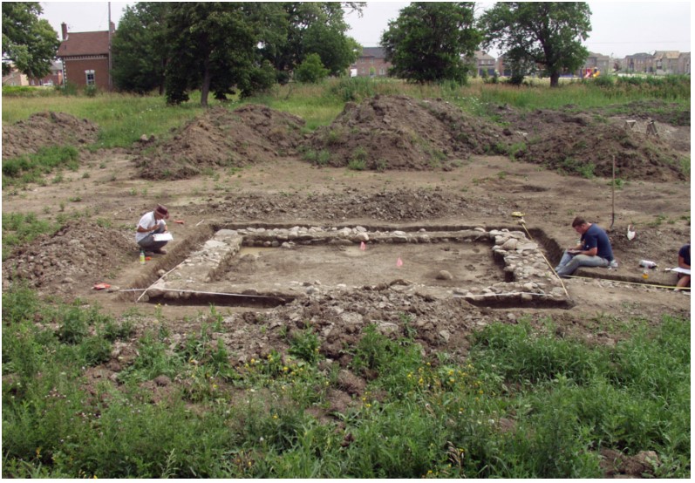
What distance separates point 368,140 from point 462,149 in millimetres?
3583

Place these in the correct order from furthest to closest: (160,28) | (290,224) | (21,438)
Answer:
1. (160,28)
2. (290,224)
3. (21,438)

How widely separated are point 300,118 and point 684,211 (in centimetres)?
1527

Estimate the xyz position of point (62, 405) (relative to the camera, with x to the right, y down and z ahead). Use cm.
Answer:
(-202, 117, 424)

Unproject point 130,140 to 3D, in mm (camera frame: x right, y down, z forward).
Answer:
(-7919, -3673, 21828)

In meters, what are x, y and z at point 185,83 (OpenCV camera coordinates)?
(-7.69, -7.50, 28.38)

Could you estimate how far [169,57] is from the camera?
27797 mm

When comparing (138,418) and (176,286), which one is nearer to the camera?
(138,418)

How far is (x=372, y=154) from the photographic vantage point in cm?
1864

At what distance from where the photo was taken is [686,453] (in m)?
4.12

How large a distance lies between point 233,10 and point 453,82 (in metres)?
12.1

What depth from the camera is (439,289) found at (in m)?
8.52

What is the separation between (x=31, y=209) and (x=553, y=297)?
11.1 meters

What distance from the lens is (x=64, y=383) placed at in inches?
186

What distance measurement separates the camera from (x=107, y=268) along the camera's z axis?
9.24 m

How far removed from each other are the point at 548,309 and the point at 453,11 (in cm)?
3072

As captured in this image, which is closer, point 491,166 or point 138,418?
point 138,418

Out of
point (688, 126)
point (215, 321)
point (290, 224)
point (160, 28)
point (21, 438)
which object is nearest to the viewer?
point (21, 438)

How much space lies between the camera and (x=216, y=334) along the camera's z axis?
6301 mm

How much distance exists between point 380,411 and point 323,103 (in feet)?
88.3

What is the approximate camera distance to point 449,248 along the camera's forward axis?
1109cm

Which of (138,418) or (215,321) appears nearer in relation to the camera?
(138,418)

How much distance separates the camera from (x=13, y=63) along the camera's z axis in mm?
39781
